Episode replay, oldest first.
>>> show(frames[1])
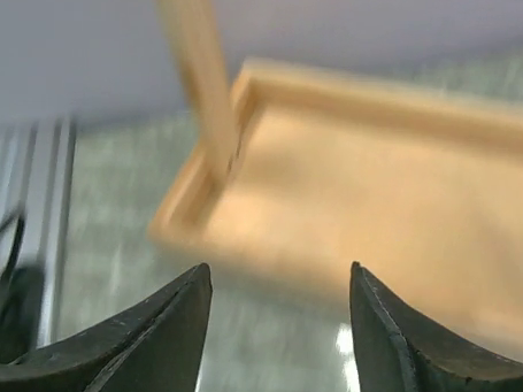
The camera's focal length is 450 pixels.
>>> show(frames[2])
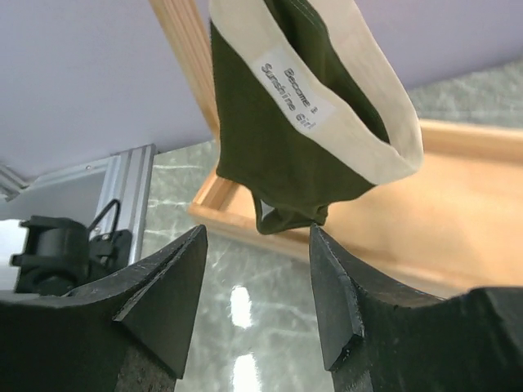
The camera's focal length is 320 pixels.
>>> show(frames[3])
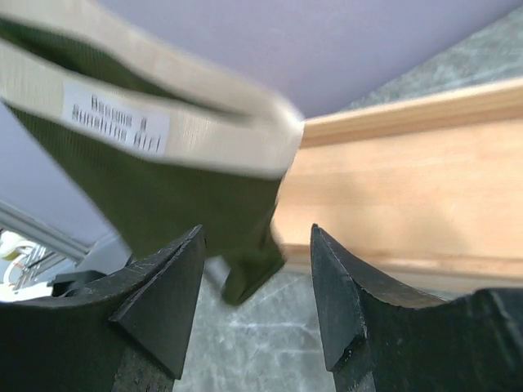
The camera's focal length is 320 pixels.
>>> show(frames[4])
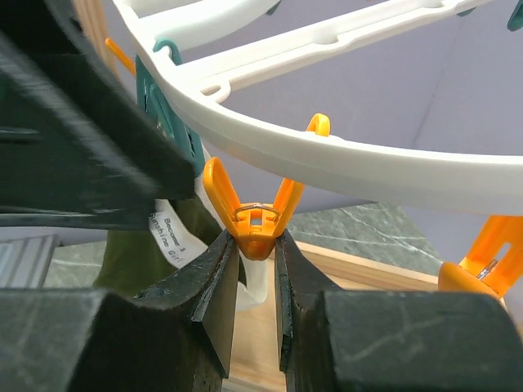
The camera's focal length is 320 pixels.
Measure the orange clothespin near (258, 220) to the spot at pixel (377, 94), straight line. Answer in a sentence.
The 3D distance between the orange clothespin near (258, 220) and the spot at pixel (377, 94) comes to 52.7 centimetres.

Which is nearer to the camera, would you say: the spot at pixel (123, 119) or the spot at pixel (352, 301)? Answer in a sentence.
Between the spot at pixel (123, 119) and the spot at pixel (352, 301), the one more in the foreground is the spot at pixel (352, 301).

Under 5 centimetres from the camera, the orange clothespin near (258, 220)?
nope

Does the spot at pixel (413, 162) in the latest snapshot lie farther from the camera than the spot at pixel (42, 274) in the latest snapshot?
nope

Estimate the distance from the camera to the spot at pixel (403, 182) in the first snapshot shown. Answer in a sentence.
The spot at pixel (403, 182) in the first snapshot shown is at a depth of 45.8 centimetres.

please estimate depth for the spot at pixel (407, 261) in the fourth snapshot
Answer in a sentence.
The spot at pixel (407, 261) in the fourth snapshot appears at a camera distance of 60.1 centimetres.

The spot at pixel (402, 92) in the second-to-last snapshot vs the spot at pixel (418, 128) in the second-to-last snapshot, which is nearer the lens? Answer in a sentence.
Between the spot at pixel (402, 92) in the second-to-last snapshot and the spot at pixel (418, 128) in the second-to-last snapshot, the one that comes first in depth is the spot at pixel (418, 128) in the second-to-last snapshot.

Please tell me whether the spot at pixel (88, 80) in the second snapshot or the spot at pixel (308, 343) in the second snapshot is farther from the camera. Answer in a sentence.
Of the spot at pixel (88, 80) in the second snapshot and the spot at pixel (308, 343) in the second snapshot, the one sitting further away is the spot at pixel (88, 80) in the second snapshot.

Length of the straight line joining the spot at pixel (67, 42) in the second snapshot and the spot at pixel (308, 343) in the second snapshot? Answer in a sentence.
Going straight from the spot at pixel (67, 42) in the second snapshot to the spot at pixel (308, 343) in the second snapshot covers 53.5 centimetres.

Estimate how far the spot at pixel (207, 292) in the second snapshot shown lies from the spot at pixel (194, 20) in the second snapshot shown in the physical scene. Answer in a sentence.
A string stretched from the spot at pixel (194, 20) in the second snapshot shown to the spot at pixel (207, 292) in the second snapshot shown would measure 33.2 centimetres.

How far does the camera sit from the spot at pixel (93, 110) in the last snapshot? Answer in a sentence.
From where the picture was taken, the spot at pixel (93, 110) in the last snapshot is about 11.3 centimetres away.

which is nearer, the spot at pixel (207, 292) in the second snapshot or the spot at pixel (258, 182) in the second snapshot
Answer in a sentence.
Between the spot at pixel (207, 292) in the second snapshot and the spot at pixel (258, 182) in the second snapshot, the one more in the foreground is the spot at pixel (258, 182) in the second snapshot.

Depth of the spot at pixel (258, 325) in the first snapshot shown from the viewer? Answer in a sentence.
The estimated depth of the spot at pixel (258, 325) in the first snapshot shown from the camera is 39.5 centimetres.

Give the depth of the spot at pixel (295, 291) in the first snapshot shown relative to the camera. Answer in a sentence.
The image puts the spot at pixel (295, 291) in the first snapshot shown at a depth of 38.6 centimetres.

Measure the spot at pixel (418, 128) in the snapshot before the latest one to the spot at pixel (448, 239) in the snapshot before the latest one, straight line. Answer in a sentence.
The 3D distance between the spot at pixel (418, 128) in the snapshot before the latest one and the spot at pixel (448, 239) in the snapshot before the latest one comes to 17.2 centimetres.

